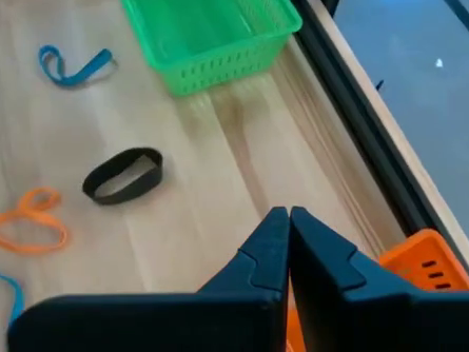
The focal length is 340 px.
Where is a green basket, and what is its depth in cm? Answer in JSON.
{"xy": [216, 20], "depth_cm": 31.0}
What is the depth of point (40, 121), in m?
0.256
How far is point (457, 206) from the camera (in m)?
1.217
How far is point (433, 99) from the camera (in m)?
1.393
